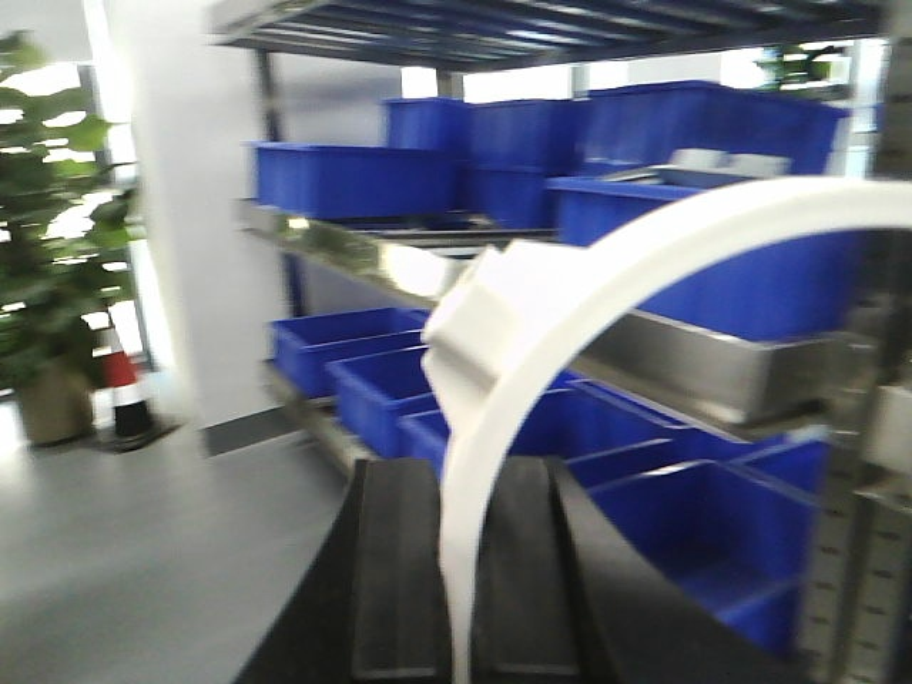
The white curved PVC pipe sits 3.7in from the camera.
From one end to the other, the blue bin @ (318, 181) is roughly 21.7in.
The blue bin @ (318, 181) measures 6.7in across.
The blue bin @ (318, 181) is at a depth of 67.1in.
